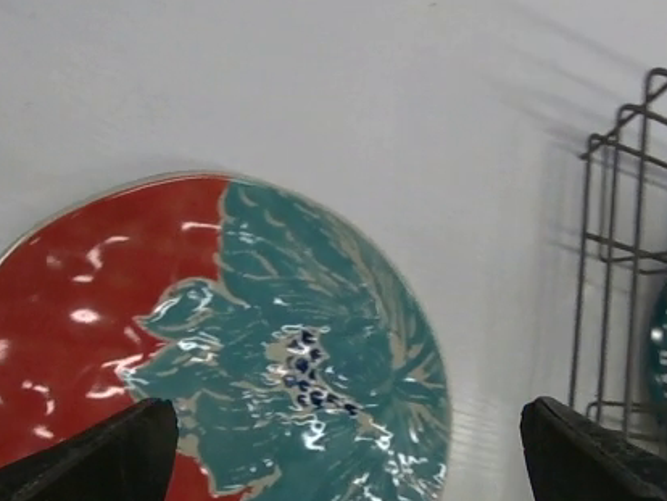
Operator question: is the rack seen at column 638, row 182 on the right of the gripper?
yes
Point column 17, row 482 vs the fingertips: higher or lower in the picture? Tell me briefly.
In the picture, point column 17, row 482 appears lower than the fingertips.
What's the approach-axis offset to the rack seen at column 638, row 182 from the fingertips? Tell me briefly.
About 0.219 m along the axis.
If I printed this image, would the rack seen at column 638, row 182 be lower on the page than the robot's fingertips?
No.
